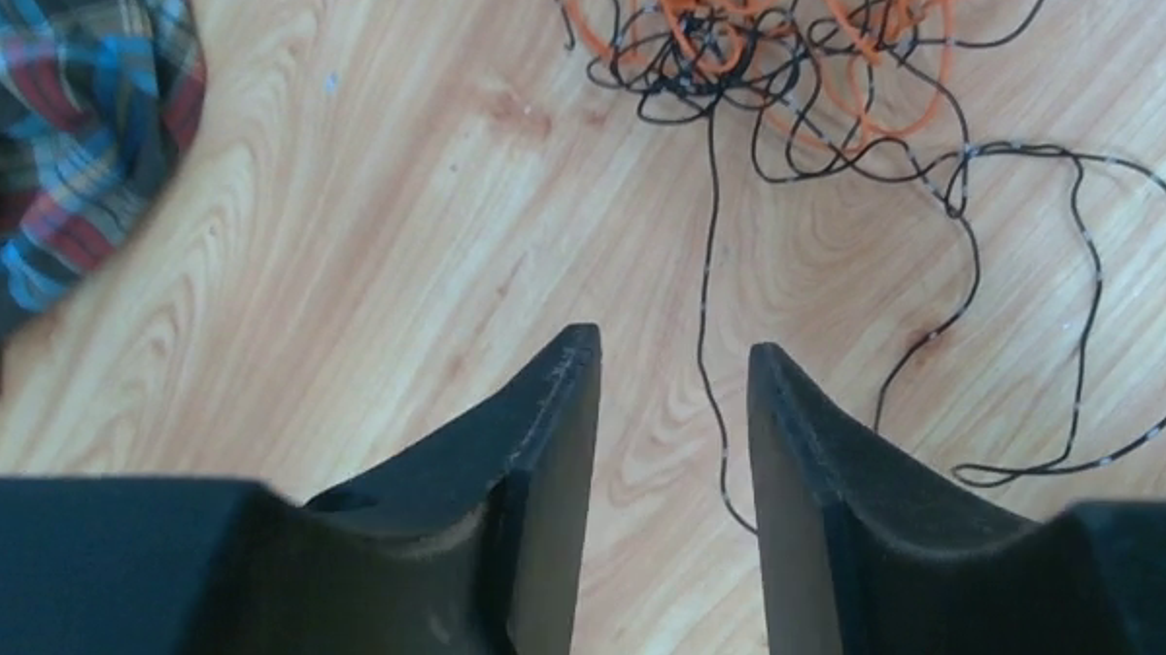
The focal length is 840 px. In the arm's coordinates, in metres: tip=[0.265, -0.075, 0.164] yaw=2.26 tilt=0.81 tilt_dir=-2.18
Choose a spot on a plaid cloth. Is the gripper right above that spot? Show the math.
Plaid cloth: at (16, 35)
Where the gripper would land: (794, 259)
Offset right in the image ≈ -0.301 m
Offset up in the image ≈ 0.078 m
Image right, in the arm's axes = (cos(yaw), sin(yaw)) = (cos(2.26), sin(2.26)) = (-0.636, 0.772)
Image up, in the arm's axes = (-sin(yaw), cos(yaw)) = (-0.772, -0.636)
Move = offset right * image right + offset up * image up = -0.301 * (-0.636, 0.772) + 0.078 * (-0.772, -0.636) = (0.131, -0.282) m
Target = tip + move = (0.265, -0.075) + (0.131, -0.282) = (0.396, -0.357) m
Distance to move = sqrt(0.131^2 + (-0.282)^2) = 0.311 m
Lined up (within 0.02 m)? 0.311 >= 0.02, so no
